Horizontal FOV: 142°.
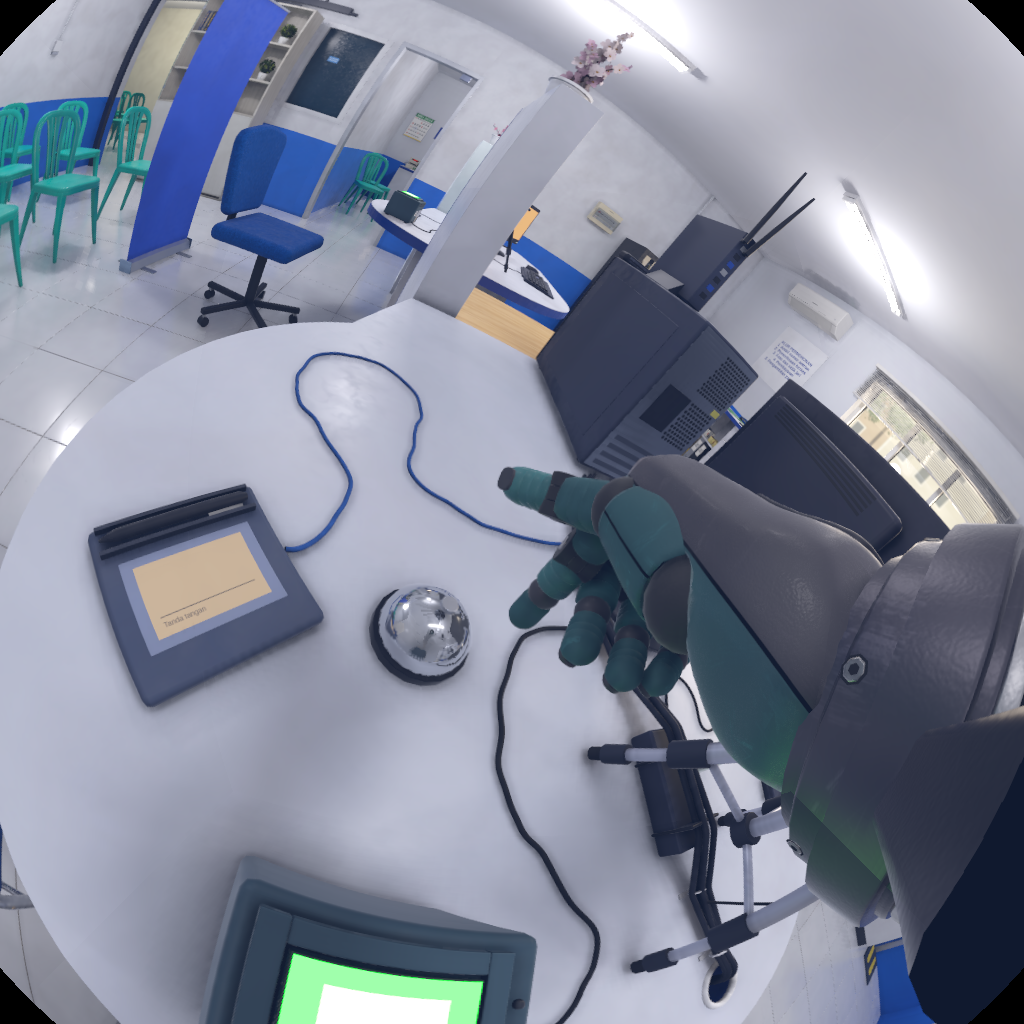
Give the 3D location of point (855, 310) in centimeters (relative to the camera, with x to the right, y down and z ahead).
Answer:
(348.4, -204.4, 280.8)

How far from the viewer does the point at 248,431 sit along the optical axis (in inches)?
14.06

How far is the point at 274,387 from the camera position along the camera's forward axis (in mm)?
417

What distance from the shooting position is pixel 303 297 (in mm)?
2060

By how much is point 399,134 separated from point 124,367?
6.87 meters

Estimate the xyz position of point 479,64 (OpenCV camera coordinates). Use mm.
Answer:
(-301, -4140, 2190)

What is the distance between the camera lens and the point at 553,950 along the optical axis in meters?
0.19

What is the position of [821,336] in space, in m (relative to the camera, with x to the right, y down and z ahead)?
(3.196, -1.812, 3.159)

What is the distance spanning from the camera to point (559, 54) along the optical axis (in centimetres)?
200.6

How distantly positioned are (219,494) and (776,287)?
552.2cm

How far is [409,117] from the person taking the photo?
177.01 inches

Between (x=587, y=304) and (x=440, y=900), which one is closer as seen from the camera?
(x=440, y=900)

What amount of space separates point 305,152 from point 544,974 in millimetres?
4938

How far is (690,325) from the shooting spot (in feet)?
1.85

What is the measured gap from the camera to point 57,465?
19.6cm

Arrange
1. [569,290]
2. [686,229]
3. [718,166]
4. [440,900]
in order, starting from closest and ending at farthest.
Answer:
[440,900], [686,229], [718,166], [569,290]

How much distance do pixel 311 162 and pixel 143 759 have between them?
4.67 metres

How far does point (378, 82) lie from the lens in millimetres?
2172

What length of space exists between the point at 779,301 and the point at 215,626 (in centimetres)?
540.4

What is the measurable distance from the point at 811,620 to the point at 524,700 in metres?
0.34

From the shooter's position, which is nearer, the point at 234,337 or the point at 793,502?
the point at 793,502

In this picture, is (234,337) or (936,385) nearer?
(234,337)

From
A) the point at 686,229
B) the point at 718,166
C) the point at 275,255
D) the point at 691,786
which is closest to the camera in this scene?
the point at 691,786
